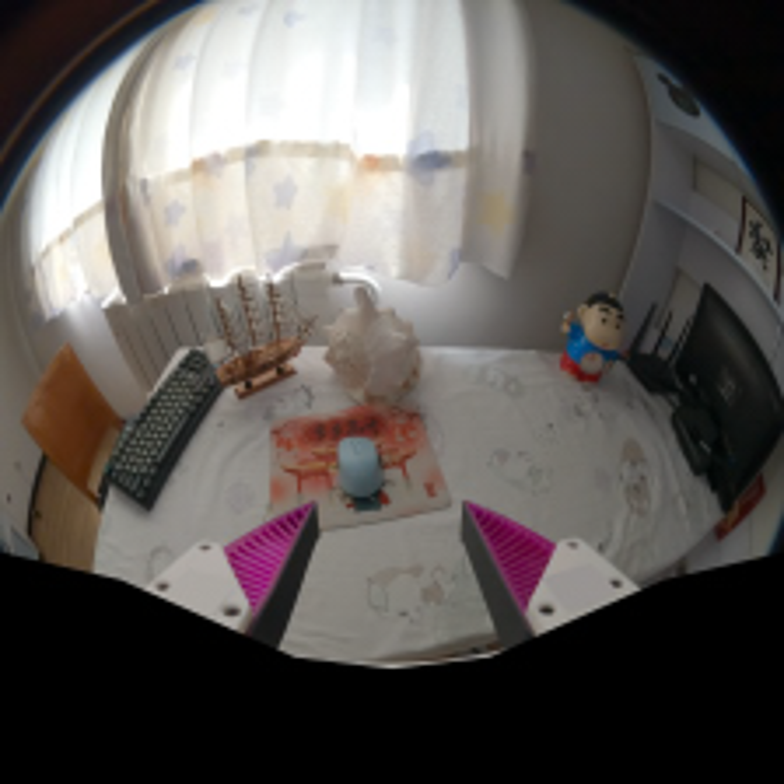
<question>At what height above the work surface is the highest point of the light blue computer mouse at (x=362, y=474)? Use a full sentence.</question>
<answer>Measured up from the work surface, the highest point of the light blue computer mouse at (x=362, y=474) is at 0.047 m.</answer>
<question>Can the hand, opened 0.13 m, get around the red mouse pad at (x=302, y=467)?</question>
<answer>No.</answer>
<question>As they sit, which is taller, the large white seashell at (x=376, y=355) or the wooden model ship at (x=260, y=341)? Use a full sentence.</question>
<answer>The one that's taller is the wooden model ship.</answer>
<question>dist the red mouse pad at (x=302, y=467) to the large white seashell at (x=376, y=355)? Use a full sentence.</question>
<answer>Going straight from the red mouse pad at (x=302, y=467) to the large white seashell at (x=376, y=355) covers 0.217 m.</answer>
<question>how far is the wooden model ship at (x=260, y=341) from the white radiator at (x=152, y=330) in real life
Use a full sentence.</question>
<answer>Between the white radiator at (x=152, y=330) and the wooden model ship at (x=260, y=341), the distance is 0.590 m.</answer>
